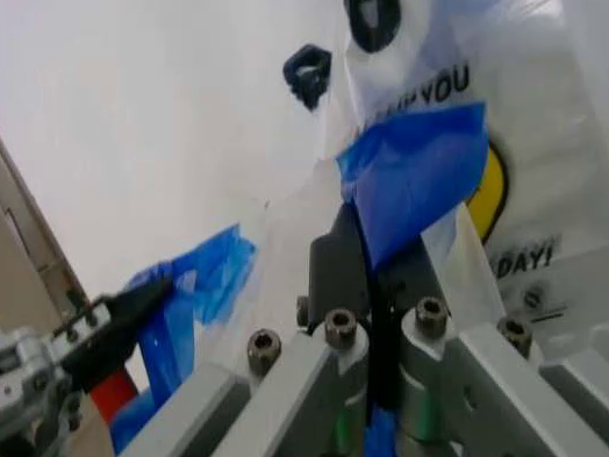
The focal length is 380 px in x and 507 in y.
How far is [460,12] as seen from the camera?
33.1 centimetres

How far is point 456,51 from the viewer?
348 mm

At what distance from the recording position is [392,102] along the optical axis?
36.6 cm

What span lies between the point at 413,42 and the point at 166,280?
287 millimetres

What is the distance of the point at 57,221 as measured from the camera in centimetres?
79.1

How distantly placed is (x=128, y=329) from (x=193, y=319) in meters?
0.03

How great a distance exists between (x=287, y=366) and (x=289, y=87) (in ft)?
1.35

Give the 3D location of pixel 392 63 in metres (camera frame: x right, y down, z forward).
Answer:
(0.087, -0.123, 0.368)

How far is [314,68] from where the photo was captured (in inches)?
17.25

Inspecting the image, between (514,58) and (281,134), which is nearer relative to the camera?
(514,58)

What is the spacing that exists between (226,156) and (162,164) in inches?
5.11

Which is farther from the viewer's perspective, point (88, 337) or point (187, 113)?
point (187, 113)

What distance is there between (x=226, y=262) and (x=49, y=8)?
560 mm

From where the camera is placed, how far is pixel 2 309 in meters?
1.81

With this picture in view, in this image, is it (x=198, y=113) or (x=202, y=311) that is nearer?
(x=202, y=311)

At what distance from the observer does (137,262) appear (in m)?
0.71

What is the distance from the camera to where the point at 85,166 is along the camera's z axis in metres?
0.69

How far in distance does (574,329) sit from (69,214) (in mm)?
849

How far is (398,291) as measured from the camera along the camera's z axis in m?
0.10

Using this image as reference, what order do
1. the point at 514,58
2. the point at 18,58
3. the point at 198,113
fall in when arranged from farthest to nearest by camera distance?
the point at 18,58 > the point at 198,113 > the point at 514,58

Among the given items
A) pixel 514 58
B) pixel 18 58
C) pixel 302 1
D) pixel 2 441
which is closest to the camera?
pixel 2 441

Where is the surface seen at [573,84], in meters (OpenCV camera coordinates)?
(0.223, -0.089, 0.298)

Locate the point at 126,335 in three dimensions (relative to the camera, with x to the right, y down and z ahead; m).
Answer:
(-0.098, 0.044, 0.210)
